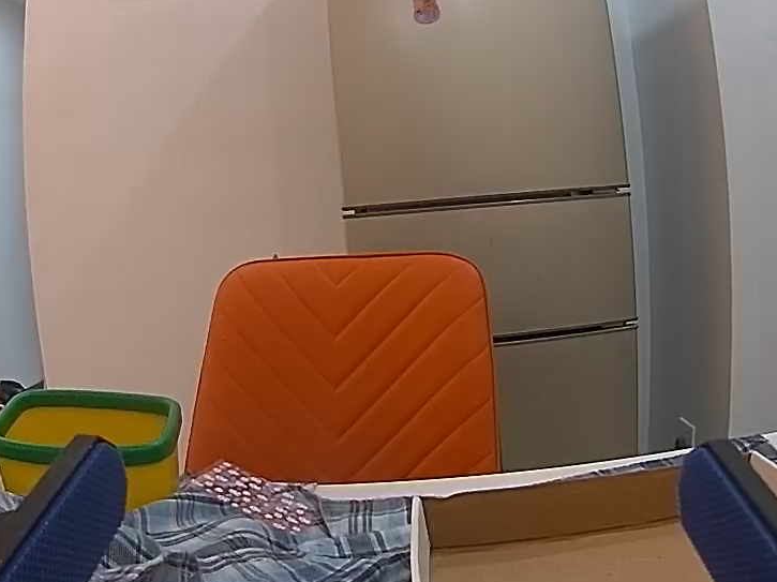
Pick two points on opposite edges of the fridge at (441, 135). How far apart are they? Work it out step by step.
True size ≈ 51.2 cm
Opposite edges: (339, 143), (620, 123)
Apparent size = √((620 − 339)² + (143 − 123)²) = 282 px
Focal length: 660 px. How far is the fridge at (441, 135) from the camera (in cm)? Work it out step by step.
Depth = focal length × true size / apparent size = 660 × 51.2 / 282 = 119.8 cm
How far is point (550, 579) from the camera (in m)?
0.349
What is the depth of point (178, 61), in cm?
162.8
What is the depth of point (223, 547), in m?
0.345
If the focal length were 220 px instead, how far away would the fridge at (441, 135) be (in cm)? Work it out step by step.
Depth = focal length × true size / apparent size = 220 × 51.2 / 282 = 39.9 cm
